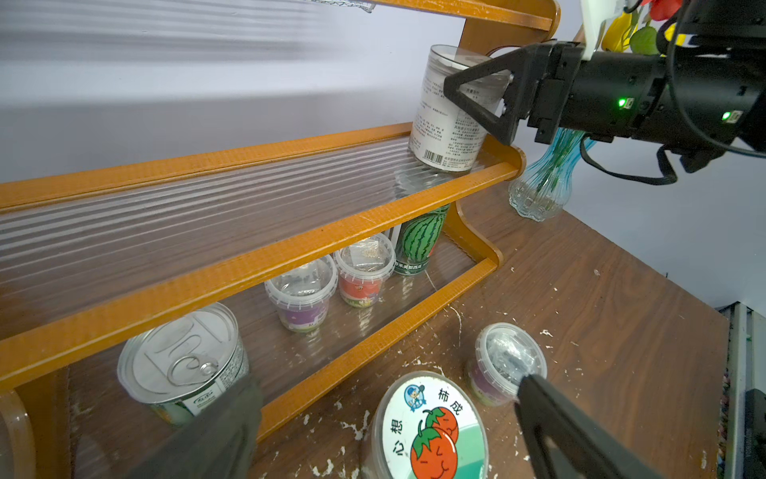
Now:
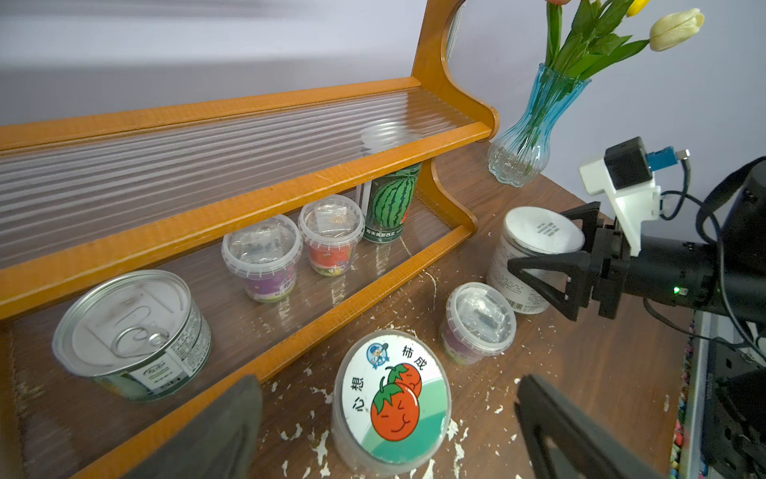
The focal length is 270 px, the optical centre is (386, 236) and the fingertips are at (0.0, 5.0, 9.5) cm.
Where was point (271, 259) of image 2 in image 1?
[310, 292]
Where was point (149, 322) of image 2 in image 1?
[200, 351]
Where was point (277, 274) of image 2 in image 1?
[314, 306]
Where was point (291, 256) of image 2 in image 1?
[328, 290]
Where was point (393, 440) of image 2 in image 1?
out of view
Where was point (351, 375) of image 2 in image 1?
[390, 417]
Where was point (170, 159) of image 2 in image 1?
[230, 200]
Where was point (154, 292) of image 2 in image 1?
[204, 322]
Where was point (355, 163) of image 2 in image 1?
[394, 204]
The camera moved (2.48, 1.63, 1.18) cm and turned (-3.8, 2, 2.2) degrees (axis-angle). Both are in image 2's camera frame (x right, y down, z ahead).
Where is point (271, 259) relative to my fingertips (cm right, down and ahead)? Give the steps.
Match in image 1: (310, 292)
Lens distortion: small
With the camera's turn undone = (310, 292) rotated by (3.8, -2, -2.2) degrees = (303, 277)
Shift in x = 303 − 271 = 32 px
Pixels from centre = 303 − 386 = -83 px
Depth = (focal length × move right − pixels from centre × move ahead) / shift = (270 × 2.48 − (-83) × 1.18) / 32 = (669.6 − (-97.94)) / 32 = 767.54 / 32 = 24.0 cm
Right of the camera = (x − centre x) × depth / focal length = (271 − 386) × 24.0 / 270 = -10.2 cm
Down from the camera = (y − centre y) × depth / focal length = (259 − 236) × 24.0 / 270 = 2.0 cm
From the fingertips = (right, down, depth) − fingertips = (-10.2, 2.0, 24.0) − (0.0, 5.0, 9.5) = (-10.2, -3.0, 14.5) cm
Between the fingers? no
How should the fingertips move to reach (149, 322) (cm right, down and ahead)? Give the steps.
Match in image 1: (200, 351)
Lens distortion: small
With the camera's turn undone = (200, 351) rotated by (3.8, -2, -2.2) degrees = (195, 340)
Shift in x = 195 − 149 = 46 px
Pixels from centre = 195 − 386 = -191 px
Depth = (focal length × move right − pixels from centre × move ahead) / shift = (270 × 2.48 − (-191) × 1.18) / 46 = (669.6 − (-225.38)) / 46 = 894.98 / 46 = 19.5 cm
Right of the camera ≈ -17.2 cm
Down from the camera ≈ 5.9 cm
From the fingertips = (right, down, depth) − fingertips = (-17.2, 5.9, 19.5) − (0.0, 5.0, 9.5) = (-17.2, 0.9, 10.0) cm
Between the fingers? no
